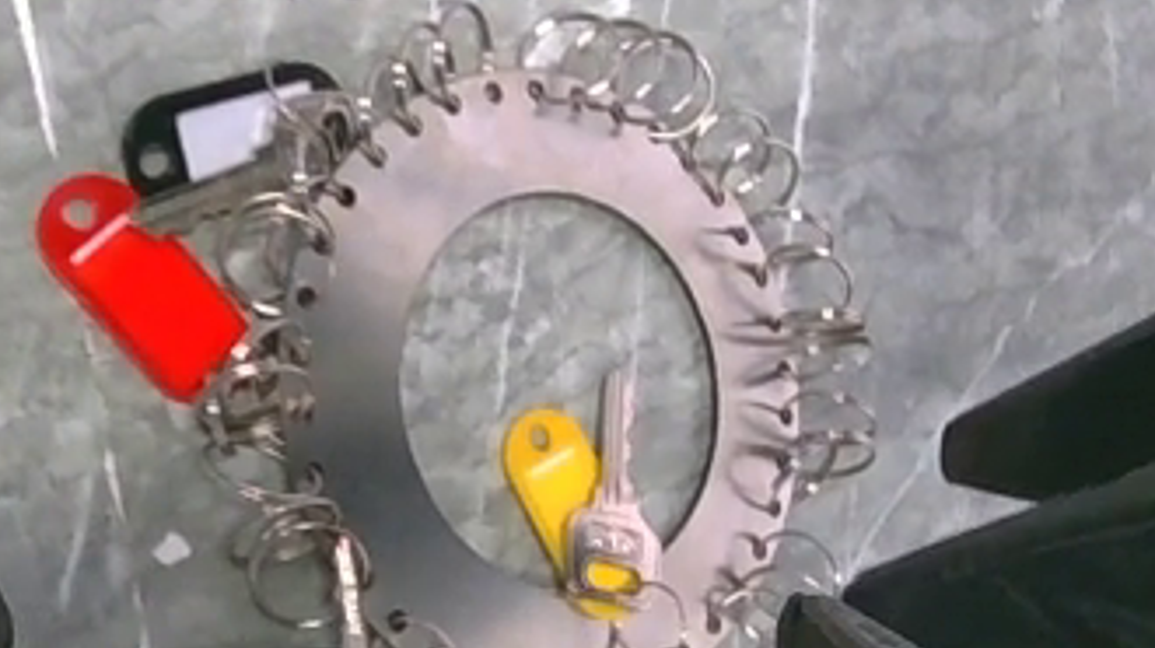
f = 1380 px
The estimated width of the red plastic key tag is 2.2 cm.
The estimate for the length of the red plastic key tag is 4.4 cm.
